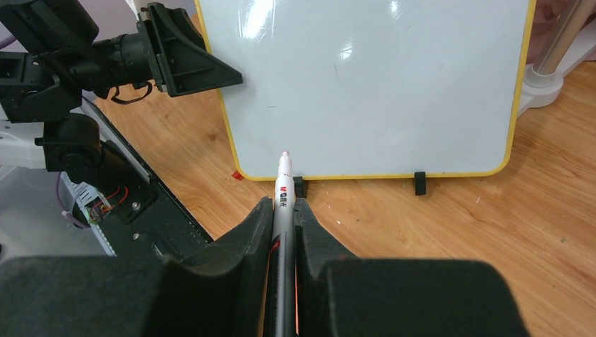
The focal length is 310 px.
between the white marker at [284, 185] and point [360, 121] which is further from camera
Point [360, 121]

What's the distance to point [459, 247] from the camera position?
36.4 centimeters

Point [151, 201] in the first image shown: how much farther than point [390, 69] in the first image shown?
15.4 centimeters

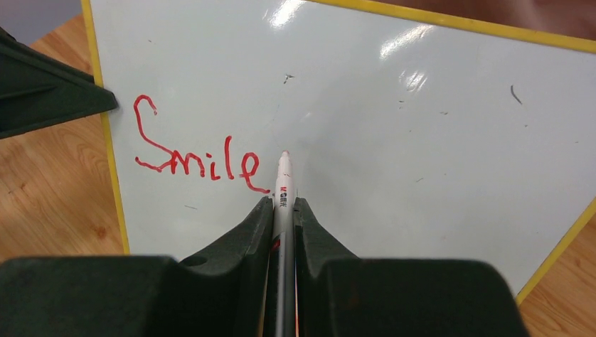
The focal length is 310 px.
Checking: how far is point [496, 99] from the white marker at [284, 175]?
13.1 centimeters

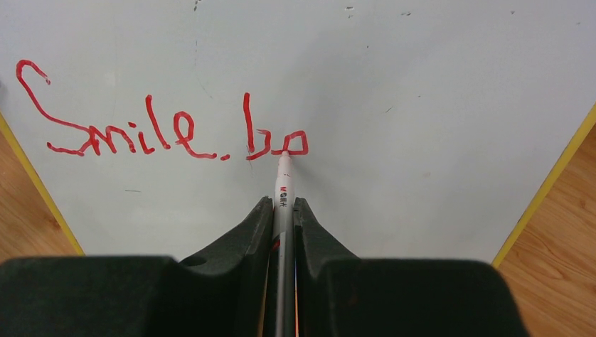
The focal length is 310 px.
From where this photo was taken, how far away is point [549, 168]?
18.6 centimeters

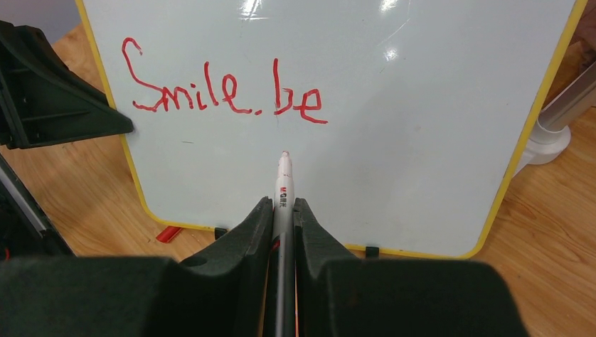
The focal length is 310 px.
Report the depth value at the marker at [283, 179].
16.3 centimeters

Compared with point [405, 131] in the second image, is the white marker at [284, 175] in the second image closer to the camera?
Yep

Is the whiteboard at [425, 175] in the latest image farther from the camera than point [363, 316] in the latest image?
Yep

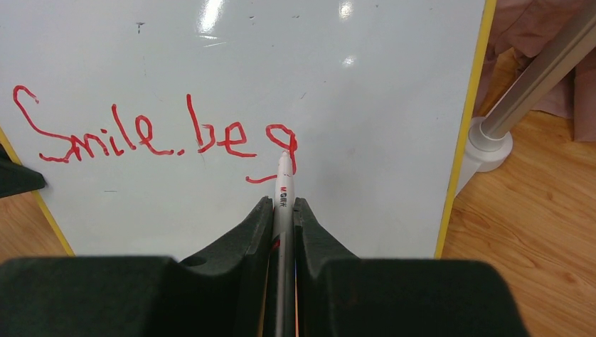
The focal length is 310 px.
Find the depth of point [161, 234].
27.3 centimeters

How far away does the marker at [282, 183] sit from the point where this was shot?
15.9 centimeters

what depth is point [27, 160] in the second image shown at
40.2 centimeters

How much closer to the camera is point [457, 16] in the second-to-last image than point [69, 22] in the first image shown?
11.4 centimeters

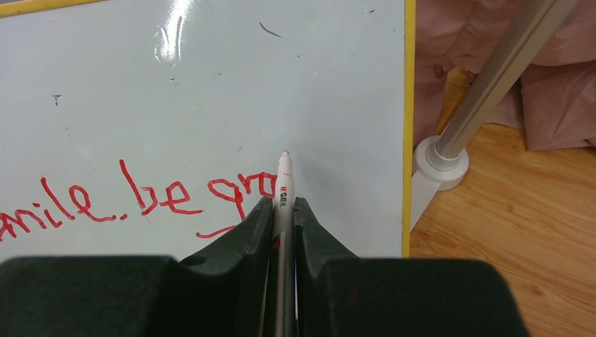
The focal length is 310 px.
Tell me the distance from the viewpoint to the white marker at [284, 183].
15.7 centimeters

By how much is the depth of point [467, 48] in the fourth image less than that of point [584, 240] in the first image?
13.1 centimeters

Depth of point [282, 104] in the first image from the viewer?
40.5 centimeters

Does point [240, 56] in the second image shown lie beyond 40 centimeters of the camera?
Nope

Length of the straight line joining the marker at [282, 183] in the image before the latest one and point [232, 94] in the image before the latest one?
8.3 centimeters

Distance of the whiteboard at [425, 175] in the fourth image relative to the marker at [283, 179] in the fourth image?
15.1 centimeters

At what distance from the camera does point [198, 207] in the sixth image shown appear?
22.2 centimeters

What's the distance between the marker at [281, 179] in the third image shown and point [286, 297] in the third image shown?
7.0 centimeters

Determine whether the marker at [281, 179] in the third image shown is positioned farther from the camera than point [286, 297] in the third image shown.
Yep

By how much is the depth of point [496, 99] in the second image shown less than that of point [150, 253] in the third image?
7.2 centimeters

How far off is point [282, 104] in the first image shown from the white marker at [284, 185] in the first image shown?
27.0 centimeters

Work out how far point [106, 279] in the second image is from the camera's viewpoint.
3.3 centimeters

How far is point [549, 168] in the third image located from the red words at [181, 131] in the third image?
22.4 centimeters

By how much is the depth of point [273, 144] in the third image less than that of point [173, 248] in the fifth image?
9.4 centimeters

